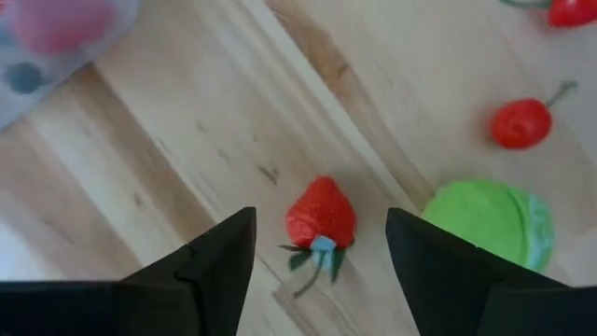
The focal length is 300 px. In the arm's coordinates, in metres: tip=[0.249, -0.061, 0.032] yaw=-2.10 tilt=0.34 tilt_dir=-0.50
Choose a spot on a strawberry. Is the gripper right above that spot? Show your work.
Strawberry: at (319, 215)
Where the gripper would land: (325, 216)
Gap right in the picture ≈ -0.003 m
Gap up in the picture ≈ 0.001 m
Picture right, in the arm's axes = (cos(yaw), sin(yaw)) = (cos(-2.10), sin(-2.10)) = (-0.505, -0.863)
Picture up, in the arm's axes = (-sin(yaw), cos(yaw)) = (0.863, -0.505)
Move = gap right × picture right + gap up × picture up = -0.003 × (-0.505, -0.863) + 0.001 × (0.863, -0.505) = (0.002, 0.002) m
Goal = tip + move = (0.249, -0.061) + (0.002, 0.002) = (0.251, -0.059) m
Distance to move = √(0.002² + 0.002²) = 0.003 m
Lined up (within 0.02 m)? 0.003 < 0.02, so yes
